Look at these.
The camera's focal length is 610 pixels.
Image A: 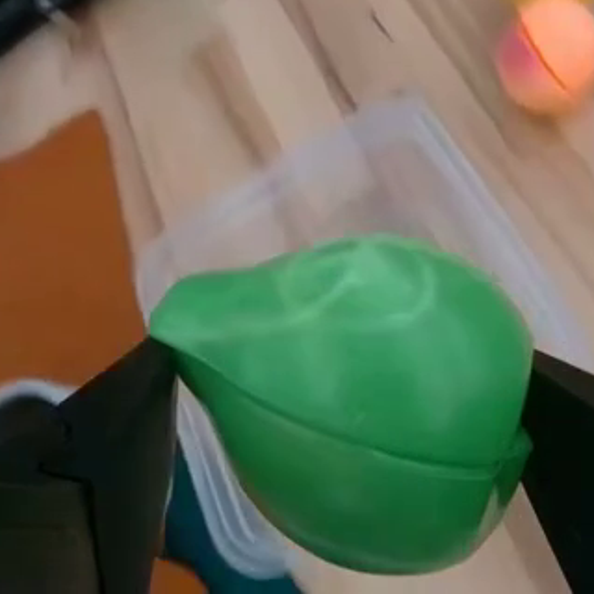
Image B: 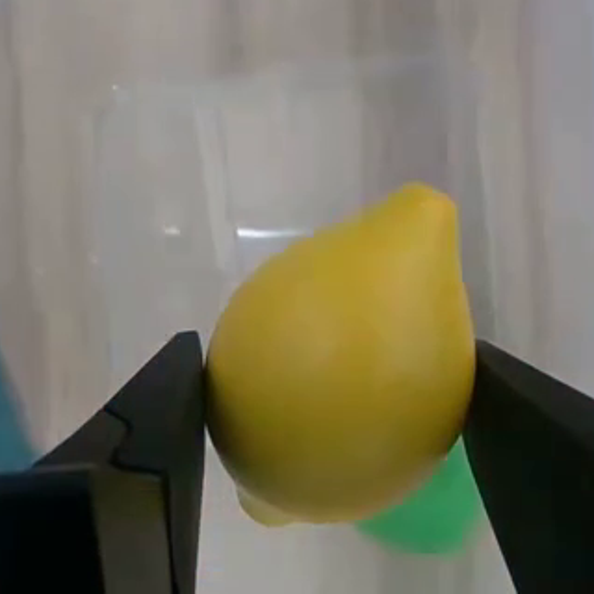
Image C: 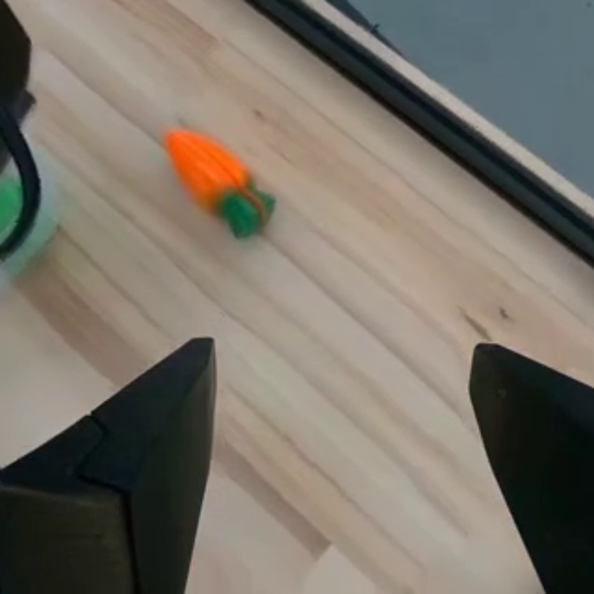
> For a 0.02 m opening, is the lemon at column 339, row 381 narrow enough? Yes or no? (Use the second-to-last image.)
No.
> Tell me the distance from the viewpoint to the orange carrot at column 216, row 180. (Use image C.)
About 0.400 m.
